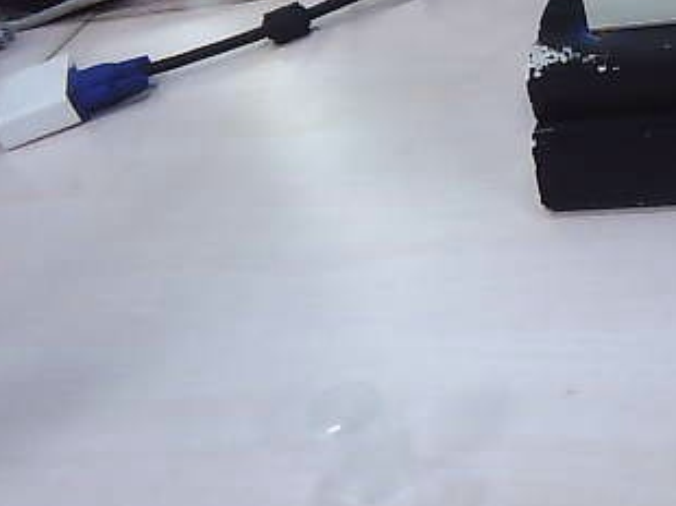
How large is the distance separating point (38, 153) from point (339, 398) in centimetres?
26.5

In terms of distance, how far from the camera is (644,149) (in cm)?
30.8

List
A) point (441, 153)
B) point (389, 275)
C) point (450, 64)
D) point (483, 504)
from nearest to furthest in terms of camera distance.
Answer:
point (483, 504) → point (389, 275) → point (441, 153) → point (450, 64)

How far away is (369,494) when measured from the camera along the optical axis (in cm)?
26.3

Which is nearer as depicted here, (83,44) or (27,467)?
(27,467)

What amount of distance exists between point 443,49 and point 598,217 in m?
0.16

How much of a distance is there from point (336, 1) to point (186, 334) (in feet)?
0.79

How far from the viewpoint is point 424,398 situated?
285 mm

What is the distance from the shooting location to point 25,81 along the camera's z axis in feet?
1.78

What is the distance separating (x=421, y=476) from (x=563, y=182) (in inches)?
4.64

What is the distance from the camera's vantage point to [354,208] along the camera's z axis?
0.38 metres

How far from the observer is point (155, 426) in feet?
1.03

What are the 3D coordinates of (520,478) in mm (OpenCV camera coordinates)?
(46, 58, 249)

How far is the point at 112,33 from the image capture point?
1.993 feet

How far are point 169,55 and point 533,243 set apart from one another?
295mm

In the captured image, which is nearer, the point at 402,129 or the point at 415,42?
the point at 402,129

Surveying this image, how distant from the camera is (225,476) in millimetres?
286

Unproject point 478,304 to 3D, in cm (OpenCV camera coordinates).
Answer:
(4.4, 1.6, 30.9)

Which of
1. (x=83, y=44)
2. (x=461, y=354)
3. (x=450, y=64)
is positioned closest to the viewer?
(x=461, y=354)

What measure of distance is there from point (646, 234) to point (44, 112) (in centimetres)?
31.6

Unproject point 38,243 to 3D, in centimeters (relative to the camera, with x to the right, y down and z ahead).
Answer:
(-12.1, -0.4, 43.2)

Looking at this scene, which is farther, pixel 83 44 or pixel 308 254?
pixel 83 44

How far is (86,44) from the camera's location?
607 mm
